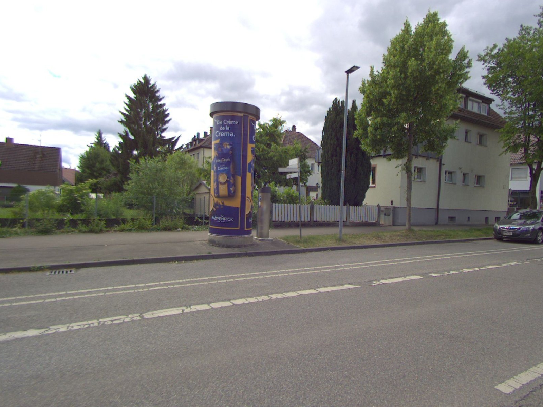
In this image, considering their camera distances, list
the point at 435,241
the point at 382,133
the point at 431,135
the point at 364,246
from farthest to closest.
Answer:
the point at 431,135 → the point at 382,133 → the point at 435,241 → the point at 364,246

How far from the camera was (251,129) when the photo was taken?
34.9ft

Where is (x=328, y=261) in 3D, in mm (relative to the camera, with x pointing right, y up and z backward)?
(1411, -1374, -8235)

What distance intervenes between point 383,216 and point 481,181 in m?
9.69

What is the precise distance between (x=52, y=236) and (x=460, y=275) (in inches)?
422

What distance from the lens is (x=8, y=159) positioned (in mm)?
44592

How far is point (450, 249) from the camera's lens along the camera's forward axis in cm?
1098

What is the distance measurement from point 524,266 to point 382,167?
13093 millimetres

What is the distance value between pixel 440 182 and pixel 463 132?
4.56 m

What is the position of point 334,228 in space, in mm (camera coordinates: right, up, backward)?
(2757, -1066, -14509)

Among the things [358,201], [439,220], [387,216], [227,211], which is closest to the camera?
[227,211]

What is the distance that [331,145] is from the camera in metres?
17.5

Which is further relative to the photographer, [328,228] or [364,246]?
[328,228]

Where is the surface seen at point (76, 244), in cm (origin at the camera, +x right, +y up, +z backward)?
(-521, -105, -901)

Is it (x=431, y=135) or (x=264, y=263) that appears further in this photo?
(x=431, y=135)

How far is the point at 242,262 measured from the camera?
797cm

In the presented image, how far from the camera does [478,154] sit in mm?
23813

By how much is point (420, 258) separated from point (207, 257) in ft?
18.9

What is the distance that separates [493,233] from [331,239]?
939 cm

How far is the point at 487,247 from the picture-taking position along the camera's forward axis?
11.9m

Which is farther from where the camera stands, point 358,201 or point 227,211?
point 358,201

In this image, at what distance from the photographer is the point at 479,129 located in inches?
935

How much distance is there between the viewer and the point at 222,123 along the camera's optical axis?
1015cm
